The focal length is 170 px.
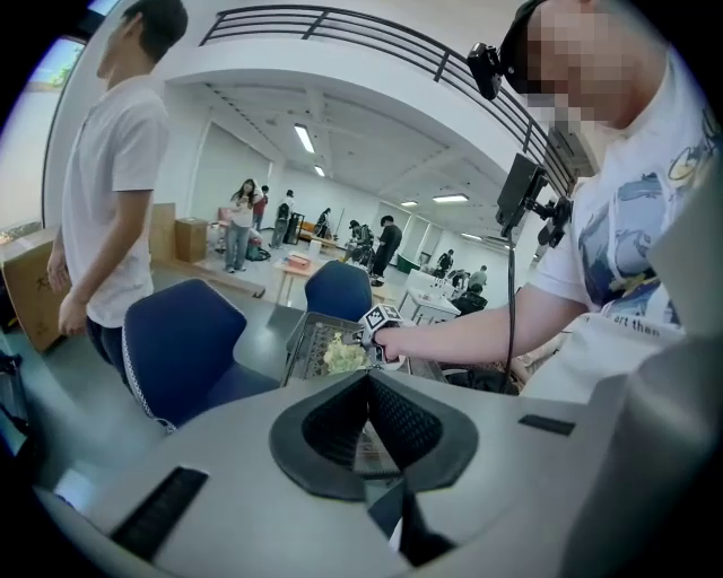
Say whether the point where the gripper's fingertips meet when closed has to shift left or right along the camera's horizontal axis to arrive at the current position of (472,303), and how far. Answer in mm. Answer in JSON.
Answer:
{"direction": "right", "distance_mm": 1909}

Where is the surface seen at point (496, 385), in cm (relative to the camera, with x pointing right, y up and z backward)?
(73.0, -53.7, -72.3)

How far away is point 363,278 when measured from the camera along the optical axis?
3.764 ft

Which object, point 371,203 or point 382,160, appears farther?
point 371,203

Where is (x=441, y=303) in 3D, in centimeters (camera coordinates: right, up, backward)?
(107.5, -21.1, -224.2)

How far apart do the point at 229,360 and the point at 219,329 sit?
0.600ft

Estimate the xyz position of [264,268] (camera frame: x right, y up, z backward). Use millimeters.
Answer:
(-1993, 403, -3179)

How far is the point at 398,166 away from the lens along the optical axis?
3379mm

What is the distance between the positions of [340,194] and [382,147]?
2787mm

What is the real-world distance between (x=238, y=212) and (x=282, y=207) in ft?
6.481

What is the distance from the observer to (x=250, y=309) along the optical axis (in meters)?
1.597

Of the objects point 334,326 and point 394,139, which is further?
point 394,139

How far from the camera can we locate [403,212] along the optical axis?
531.9 centimetres

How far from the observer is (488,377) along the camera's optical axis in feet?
2.566

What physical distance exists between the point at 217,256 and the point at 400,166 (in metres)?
4.350

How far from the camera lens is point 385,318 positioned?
1.458ft

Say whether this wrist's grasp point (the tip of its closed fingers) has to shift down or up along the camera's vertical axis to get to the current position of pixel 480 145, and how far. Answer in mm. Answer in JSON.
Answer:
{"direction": "up", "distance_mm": 1641}

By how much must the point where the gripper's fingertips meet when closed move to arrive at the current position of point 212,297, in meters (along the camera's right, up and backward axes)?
(-0.527, 0.020, -0.369)

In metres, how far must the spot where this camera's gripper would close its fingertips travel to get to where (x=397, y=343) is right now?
0.325

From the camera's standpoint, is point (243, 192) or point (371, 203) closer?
point (243, 192)

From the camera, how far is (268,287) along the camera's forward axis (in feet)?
8.582

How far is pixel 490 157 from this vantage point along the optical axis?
139.7 cm

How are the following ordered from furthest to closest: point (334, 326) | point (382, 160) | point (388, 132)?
1. point (382, 160)
2. point (388, 132)
3. point (334, 326)

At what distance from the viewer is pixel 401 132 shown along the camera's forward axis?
2.009m

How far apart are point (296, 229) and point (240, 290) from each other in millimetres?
3755

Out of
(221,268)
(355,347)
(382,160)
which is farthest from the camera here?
(382,160)

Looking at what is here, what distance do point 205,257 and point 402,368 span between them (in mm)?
3837
